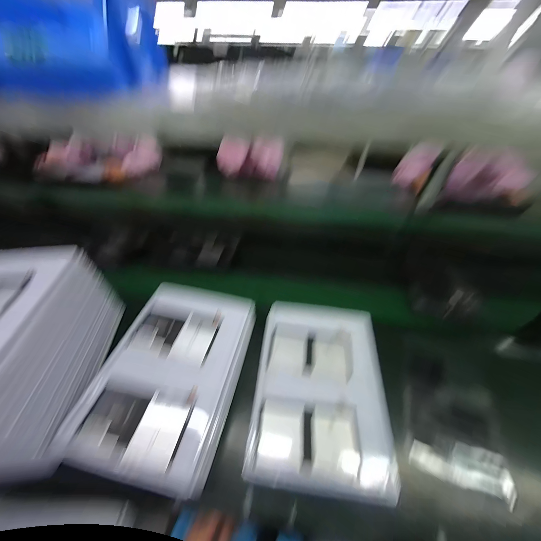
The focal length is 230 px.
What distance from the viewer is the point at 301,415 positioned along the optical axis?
1.409 feet

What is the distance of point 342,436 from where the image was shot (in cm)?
40.7

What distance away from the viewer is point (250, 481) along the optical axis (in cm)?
37.9

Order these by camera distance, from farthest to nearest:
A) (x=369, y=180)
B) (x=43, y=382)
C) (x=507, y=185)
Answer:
(x=369, y=180), (x=507, y=185), (x=43, y=382)

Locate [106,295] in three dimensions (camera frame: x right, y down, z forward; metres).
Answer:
(-0.379, 0.057, 0.540)

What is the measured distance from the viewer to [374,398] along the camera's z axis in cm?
44.6

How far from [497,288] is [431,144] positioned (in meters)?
0.838

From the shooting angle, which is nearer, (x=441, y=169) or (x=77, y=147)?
(x=441, y=169)

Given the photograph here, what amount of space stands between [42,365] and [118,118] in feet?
5.011

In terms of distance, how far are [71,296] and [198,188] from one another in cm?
220.2

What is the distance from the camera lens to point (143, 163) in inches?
50.98

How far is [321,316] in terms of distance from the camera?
56.8cm

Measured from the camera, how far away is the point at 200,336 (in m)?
0.490

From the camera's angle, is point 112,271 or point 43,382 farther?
point 112,271

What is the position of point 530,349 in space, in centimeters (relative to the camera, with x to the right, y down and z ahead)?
(58.8, 17.8, 52.7)

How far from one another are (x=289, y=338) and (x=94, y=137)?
1.555 meters

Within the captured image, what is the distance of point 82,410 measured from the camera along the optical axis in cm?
39.3

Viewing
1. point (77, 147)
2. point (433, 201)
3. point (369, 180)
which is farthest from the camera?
point (369, 180)

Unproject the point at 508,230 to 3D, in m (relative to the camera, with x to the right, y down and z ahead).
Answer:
(0.711, -0.121, 0.697)

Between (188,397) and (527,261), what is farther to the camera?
(527,261)

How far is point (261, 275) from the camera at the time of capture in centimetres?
79.1

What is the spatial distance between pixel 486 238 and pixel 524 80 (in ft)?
5.503

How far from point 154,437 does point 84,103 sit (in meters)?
1.502
